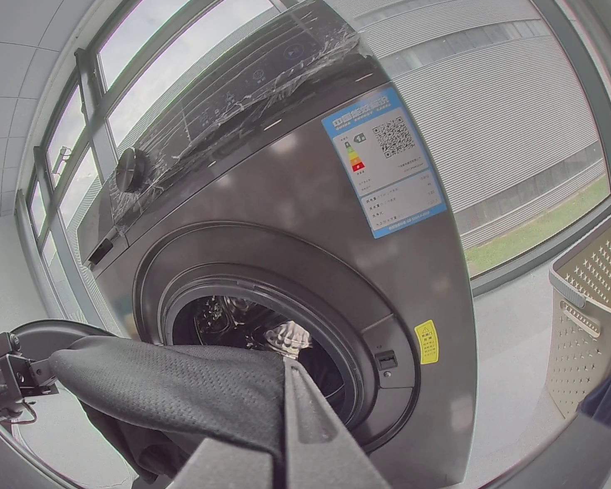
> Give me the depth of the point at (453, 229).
6.6 inches
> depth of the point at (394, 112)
6.1 inches
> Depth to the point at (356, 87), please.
6.1 inches
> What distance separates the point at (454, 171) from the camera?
32.9 inches
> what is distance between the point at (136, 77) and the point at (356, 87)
69.0 inches
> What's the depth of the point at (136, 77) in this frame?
37.8 inches
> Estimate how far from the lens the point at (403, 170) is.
6.5 inches
